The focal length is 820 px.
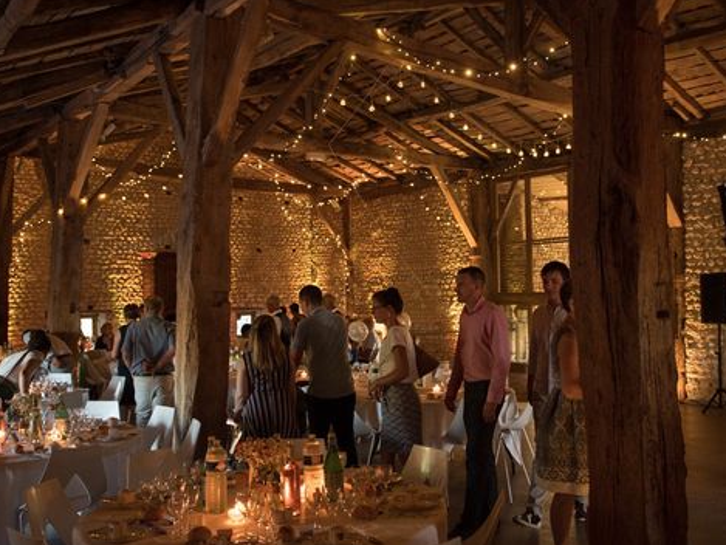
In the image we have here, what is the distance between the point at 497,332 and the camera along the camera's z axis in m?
5.11

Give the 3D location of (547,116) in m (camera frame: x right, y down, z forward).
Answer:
(3.01, -2.54, 13.30)

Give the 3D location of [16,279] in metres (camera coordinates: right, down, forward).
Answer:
(-6.01, 0.12, 14.41)

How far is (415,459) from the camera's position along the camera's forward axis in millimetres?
4390

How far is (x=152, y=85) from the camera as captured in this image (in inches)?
436

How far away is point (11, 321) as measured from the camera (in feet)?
47.0

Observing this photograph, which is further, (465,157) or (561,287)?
(465,157)

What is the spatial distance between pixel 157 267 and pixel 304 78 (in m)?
8.89

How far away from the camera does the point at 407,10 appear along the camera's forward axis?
8272 millimetres

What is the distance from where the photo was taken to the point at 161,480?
3.81 metres

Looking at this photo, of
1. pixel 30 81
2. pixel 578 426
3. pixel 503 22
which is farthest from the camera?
pixel 503 22

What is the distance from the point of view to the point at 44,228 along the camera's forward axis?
14.8 m

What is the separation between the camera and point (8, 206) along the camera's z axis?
41.1 feet

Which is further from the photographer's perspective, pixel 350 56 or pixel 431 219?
pixel 431 219

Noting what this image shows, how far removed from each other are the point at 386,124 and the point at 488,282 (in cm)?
350

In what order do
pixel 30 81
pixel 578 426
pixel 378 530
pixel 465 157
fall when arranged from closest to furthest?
pixel 378 530, pixel 578 426, pixel 30 81, pixel 465 157

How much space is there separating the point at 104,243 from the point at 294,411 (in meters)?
11.2

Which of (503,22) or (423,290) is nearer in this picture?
(503,22)

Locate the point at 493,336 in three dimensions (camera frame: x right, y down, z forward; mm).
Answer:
(814, 402, 5108)

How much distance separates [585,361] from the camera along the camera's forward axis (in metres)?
3.15

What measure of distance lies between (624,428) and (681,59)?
9048 millimetres

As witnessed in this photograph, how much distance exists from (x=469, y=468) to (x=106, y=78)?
6.22m

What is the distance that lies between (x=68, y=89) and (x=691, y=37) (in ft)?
24.0
